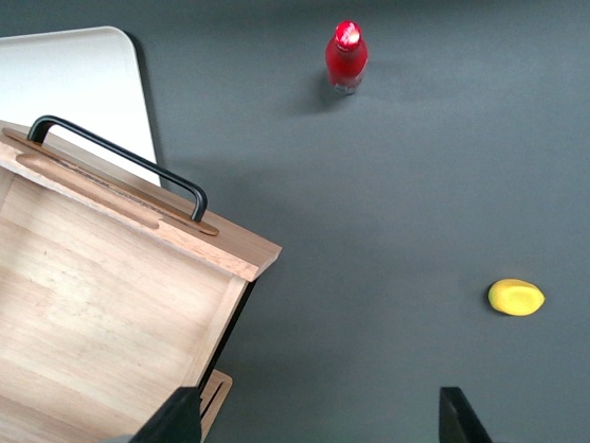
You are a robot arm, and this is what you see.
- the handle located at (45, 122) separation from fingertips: 368 mm
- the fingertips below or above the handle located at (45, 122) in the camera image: below
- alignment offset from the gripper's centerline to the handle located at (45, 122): left 255 mm, up 143 mm
